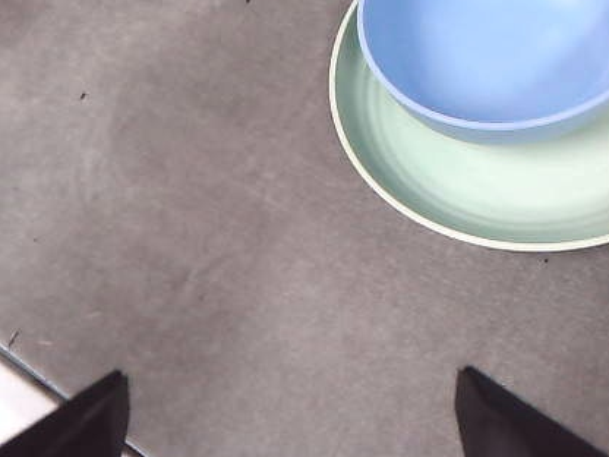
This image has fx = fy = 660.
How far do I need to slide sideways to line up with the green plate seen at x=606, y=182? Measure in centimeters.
right by 14.6 cm
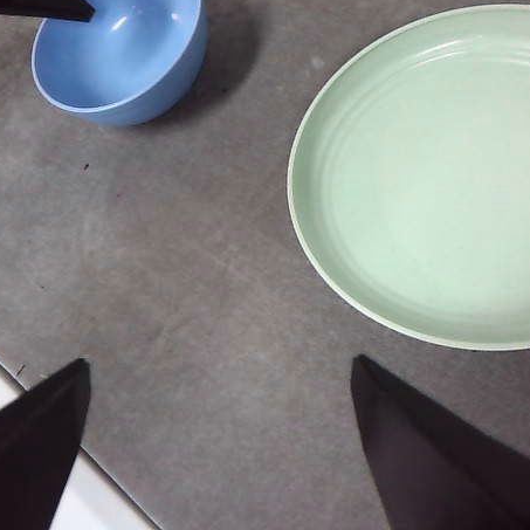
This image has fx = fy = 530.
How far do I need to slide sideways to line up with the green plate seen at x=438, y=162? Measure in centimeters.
right by 12.7 cm
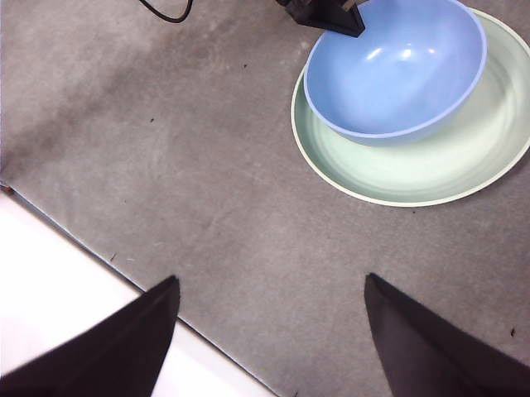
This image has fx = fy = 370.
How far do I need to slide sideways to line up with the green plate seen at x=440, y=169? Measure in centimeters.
right by 13.9 cm
